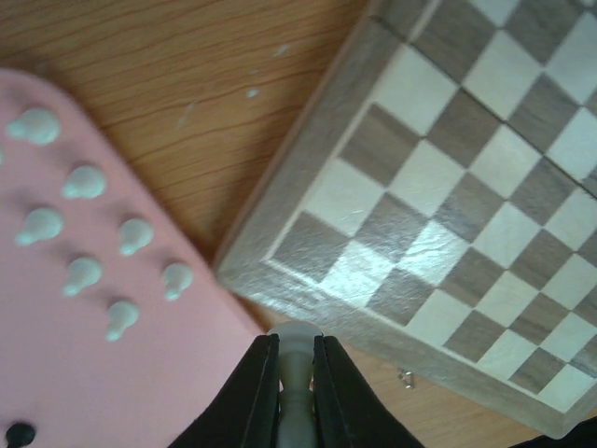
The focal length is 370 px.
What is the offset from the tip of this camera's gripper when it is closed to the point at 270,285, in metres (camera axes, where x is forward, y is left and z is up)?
(0.095, 0.013, 0.004)

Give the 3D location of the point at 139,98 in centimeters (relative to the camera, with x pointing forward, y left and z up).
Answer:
(17.4, 7.5, 6.1)

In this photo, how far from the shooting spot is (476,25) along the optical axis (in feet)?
0.524

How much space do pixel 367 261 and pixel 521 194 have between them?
0.090m

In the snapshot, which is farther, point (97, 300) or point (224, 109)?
point (97, 300)

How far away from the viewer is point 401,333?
21.4 cm

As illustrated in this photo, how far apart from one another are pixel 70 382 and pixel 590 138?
12.70 inches

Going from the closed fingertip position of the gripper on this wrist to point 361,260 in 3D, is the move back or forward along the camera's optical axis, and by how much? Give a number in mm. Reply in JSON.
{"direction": "forward", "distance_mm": 98}

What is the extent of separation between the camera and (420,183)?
0.182 meters

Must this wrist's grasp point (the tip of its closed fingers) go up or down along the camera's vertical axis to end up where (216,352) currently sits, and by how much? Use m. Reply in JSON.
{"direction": "down", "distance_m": 0.044}

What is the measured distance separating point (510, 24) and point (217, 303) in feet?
0.666

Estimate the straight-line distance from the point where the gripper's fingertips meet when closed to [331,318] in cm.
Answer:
11.1

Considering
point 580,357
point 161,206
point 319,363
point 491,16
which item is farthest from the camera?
point 580,357

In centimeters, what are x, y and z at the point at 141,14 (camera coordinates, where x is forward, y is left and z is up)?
(16.3, 6.9, 9.5)

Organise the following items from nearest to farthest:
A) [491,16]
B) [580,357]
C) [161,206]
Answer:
[491,16] < [161,206] < [580,357]

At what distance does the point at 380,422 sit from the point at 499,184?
6.75 inches

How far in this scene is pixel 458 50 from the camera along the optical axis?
0.532 ft

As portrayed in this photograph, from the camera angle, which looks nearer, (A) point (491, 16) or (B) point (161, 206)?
(A) point (491, 16)

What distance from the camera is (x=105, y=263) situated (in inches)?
7.72

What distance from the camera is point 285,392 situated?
0.089 meters

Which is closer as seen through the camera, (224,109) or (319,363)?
(319,363)

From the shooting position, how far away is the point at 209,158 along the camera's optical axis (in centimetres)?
18.8

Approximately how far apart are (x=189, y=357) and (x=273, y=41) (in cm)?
18.5

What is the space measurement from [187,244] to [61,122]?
3.20 inches

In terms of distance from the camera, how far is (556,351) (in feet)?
0.778

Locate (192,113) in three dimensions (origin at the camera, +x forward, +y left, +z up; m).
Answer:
(0.180, 0.051, 0.056)

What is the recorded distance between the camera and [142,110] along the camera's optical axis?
0.577 feet
